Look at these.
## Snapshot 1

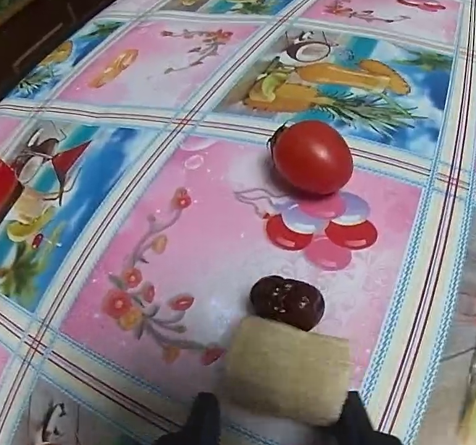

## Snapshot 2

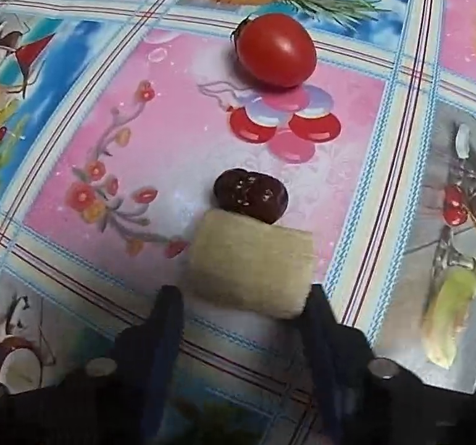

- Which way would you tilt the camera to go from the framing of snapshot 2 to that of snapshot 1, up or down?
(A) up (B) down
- A
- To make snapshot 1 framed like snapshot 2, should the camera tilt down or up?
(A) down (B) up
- A
